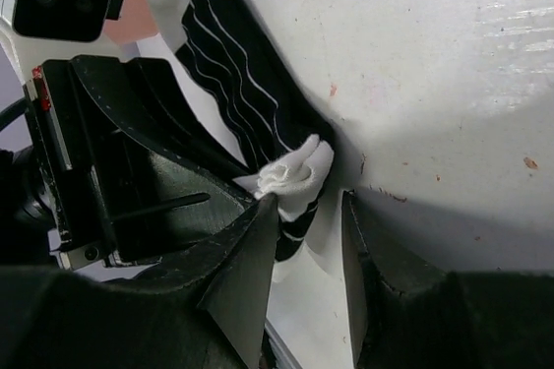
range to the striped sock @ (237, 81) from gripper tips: 6.9 cm
